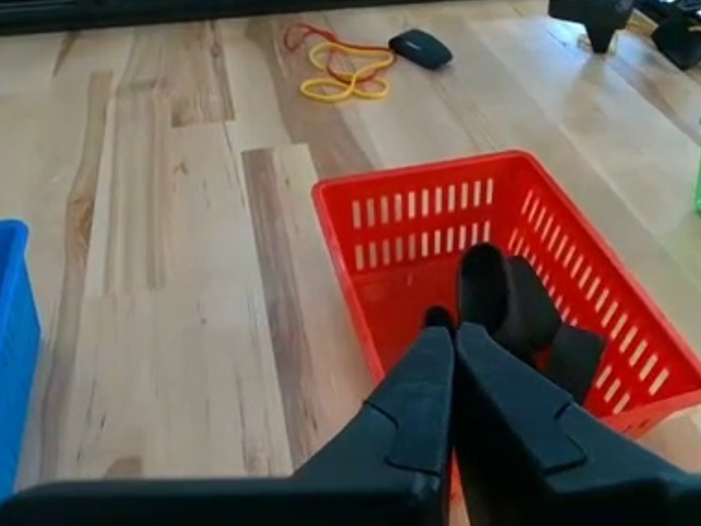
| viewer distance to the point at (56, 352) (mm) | 286 |
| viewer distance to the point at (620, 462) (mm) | 58 |
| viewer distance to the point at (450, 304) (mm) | 299 |
